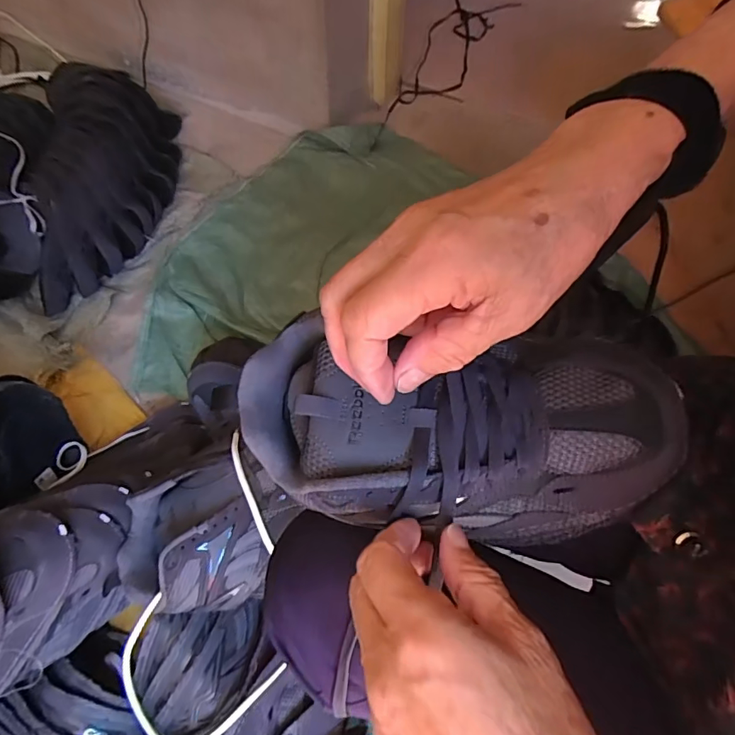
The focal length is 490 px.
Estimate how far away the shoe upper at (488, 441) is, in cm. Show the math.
Edge pixels: (238, 406), (687, 453)
Physical size ≈ 25.6 cm
Apparent size = √((687 − 238)² + (453 − 406)²) = 451 px
Distance from the camera = focal length × physical size ÷ apparent size = 490 × 25.6 ÷ 451 = 27.8 cm
